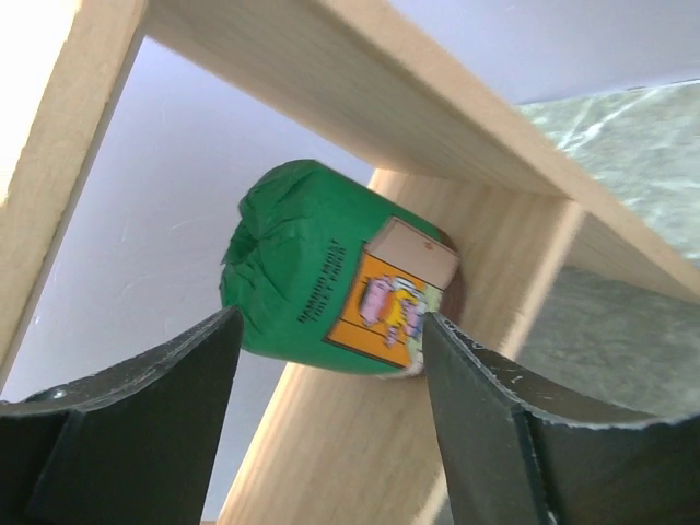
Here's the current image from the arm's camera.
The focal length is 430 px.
Work out how far the spot at pixel [299, 197] is from the camera's viewpoint. In centimetres, please. -> Along the camera's viewing axis, the spot at pixel [299, 197] is 20.7 cm out.
Work out how far the spot at pixel [401, 488] is from the camera's viewpoint. In centimetres, please. -> Along the camera's viewing axis, the spot at pixel [401, 488] is 24.4 cm out.
Work out how far the spot at pixel [442, 96] is from the camera's viewpoint. In centimetres, please. -> Along the camera's viewing axis, the spot at pixel [442, 96] is 16.6 cm out.
Work out how far the spot at pixel [258, 108] is from the camera's viewpoint. In centimetres, please. -> Along the camera's viewing axis, the spot at pixel [258, 108] is 45.5 cm out.
Work out how far the spot at pixel [559, 206] is from the camera's viewpoint. In centimetres, please. -> Along the camera's viewing axis, the spot at pixel [559, 206] is 22.2 cm out.
Work out how far the spot at pixel [441, 118] is from the camera's viewpoint. In centimetres, please. -> Along the camera's viewing axis, the spot at pixel [441, 118] is 18.8 cm out.
What's the as-the-crow-flies distance from the spot at pixel [258, 108] to the spot at pixel [401, 488]? In centimetres, please. -> The 3D distance between the spot at pixel [258, 108] and the spot at pixel [401, 488] comes to 38.4 cm.
